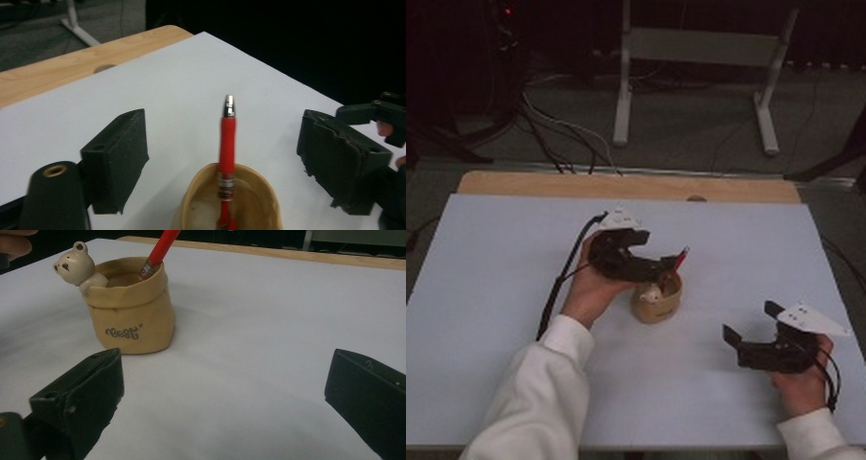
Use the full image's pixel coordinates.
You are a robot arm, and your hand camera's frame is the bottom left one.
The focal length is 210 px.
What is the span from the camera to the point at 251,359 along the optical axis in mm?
197

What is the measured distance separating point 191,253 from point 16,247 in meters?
0.291

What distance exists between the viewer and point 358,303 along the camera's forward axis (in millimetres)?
242

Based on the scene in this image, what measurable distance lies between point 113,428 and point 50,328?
7.52 inches

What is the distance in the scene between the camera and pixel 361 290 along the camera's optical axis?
26.0 centimetres

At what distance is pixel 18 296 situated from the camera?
0.355m

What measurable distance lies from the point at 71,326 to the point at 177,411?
20.0 cm

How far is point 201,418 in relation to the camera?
0.158 m

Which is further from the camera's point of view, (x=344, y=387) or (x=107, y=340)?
(x=107, y=340)

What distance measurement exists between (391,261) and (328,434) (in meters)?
0.375

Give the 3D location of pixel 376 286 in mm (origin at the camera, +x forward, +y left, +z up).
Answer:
(263, -220, 74)

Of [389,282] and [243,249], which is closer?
[389,282]

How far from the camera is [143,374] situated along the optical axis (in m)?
0.197

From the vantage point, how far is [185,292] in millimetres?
304

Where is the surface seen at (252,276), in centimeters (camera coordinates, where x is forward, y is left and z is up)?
(31.9, -7.6, 10.5)

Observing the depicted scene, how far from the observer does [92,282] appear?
0.168 m

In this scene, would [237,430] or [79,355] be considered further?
[79,355]
